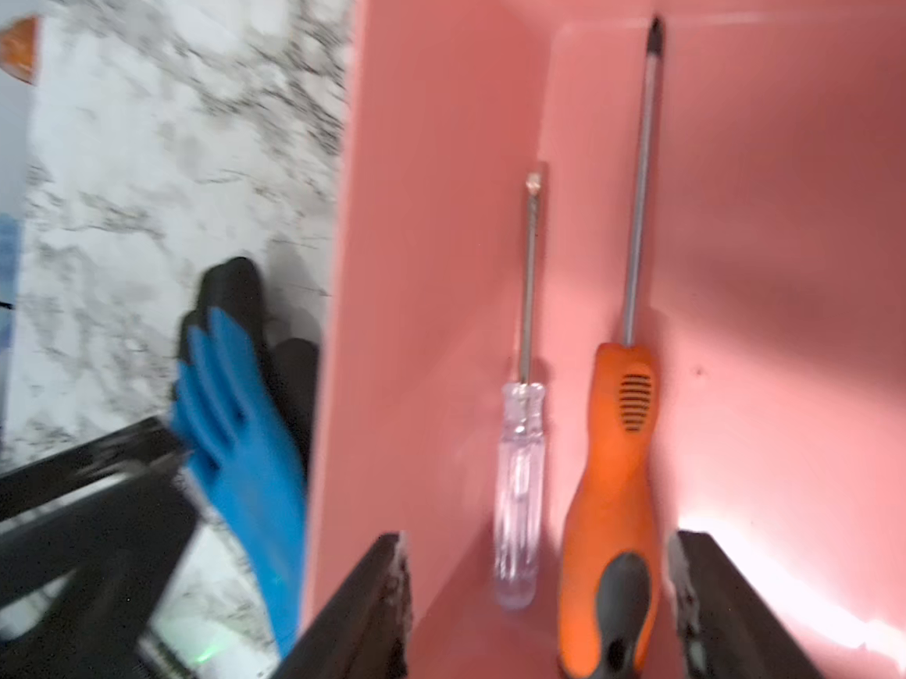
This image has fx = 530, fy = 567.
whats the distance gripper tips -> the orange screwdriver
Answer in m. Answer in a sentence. The gap between the jaw tips and the orange screwdriver is about 0.065 m.
